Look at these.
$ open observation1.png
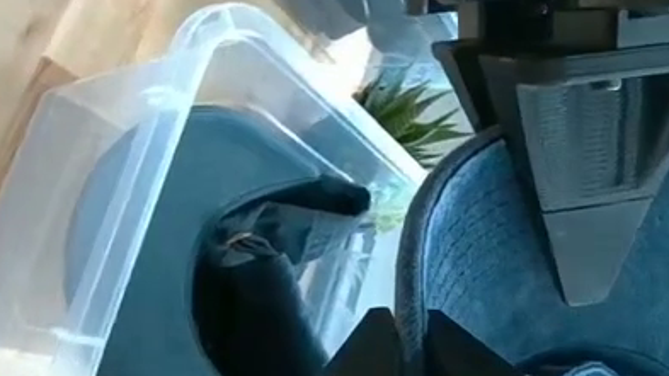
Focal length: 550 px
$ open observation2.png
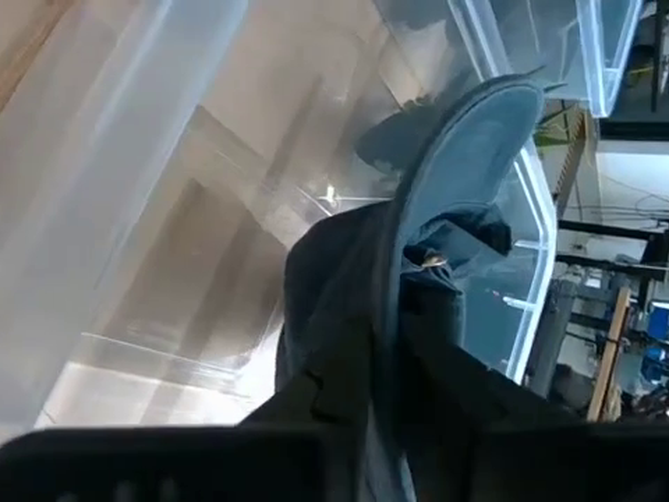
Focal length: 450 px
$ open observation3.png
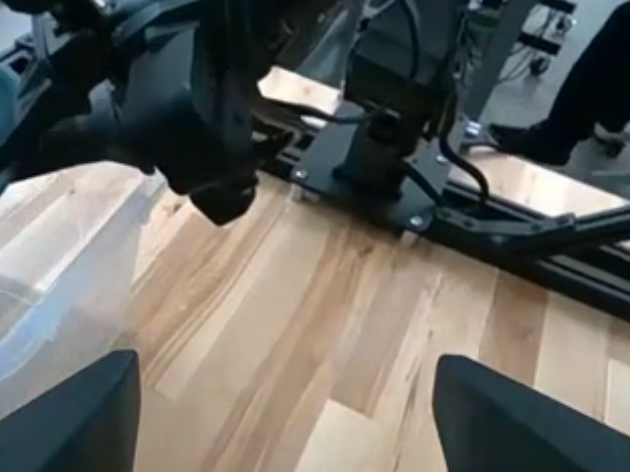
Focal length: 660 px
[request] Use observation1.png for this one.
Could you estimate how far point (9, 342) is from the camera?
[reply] 29.1 centimeters.
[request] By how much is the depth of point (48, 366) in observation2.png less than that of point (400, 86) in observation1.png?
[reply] 21.7 centimeters.
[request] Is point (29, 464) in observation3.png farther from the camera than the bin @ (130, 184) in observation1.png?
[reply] No.
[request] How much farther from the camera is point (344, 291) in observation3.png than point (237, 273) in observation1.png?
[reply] 22.6 centimeters.
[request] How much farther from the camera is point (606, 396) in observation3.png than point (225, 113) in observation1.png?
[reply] 25.2 centimeters.
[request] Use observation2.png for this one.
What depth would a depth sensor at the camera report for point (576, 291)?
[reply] 288.9 centimeters.
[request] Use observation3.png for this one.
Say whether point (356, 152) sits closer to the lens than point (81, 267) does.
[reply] No.
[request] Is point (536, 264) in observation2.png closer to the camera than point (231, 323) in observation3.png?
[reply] Yes.
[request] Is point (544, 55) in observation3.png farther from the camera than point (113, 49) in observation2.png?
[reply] Yes.
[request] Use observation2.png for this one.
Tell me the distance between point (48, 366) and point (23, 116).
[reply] 10.5 centimeters.
